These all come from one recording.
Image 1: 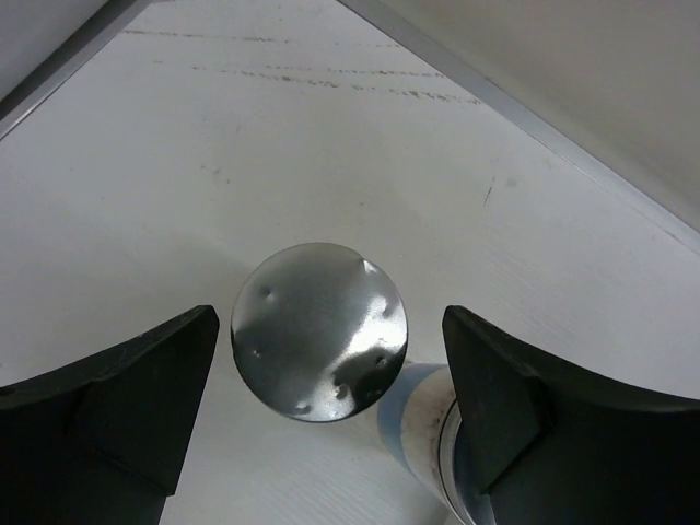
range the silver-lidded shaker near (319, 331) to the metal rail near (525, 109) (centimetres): 30.6
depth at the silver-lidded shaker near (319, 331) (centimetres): 13.4
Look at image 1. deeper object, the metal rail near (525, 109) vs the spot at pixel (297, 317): metal rail near (525, 109)
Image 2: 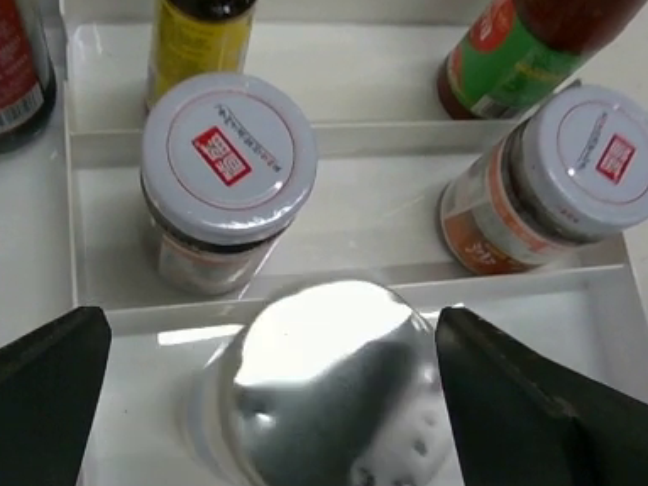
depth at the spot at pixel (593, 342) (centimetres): 35.1
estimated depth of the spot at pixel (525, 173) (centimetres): 27.0
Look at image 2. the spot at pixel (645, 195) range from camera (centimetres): 26.8
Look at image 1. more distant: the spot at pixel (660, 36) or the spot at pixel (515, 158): spot at pixel (515, 158)
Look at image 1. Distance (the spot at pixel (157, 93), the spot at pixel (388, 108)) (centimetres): 16.9
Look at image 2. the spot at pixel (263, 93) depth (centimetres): 23.4
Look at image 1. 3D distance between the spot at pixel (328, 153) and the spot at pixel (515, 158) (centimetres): 14.5
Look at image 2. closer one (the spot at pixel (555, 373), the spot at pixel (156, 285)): spot at pixel (555, 373)
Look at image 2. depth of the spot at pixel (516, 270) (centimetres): 32.2
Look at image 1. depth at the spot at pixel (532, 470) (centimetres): 7.8
